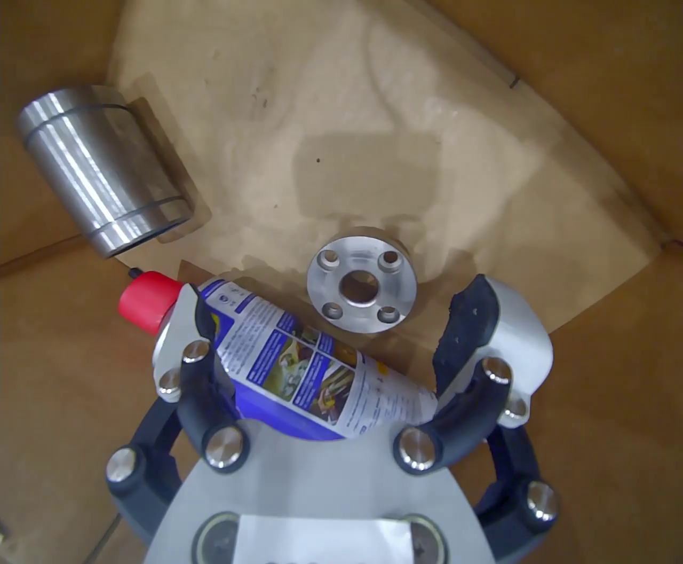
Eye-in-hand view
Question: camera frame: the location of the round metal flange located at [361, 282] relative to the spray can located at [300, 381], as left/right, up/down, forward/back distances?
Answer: 0.032 meters to the right, 0.049 meters up, 0.017 meters forward

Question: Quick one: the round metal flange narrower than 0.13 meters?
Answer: yes

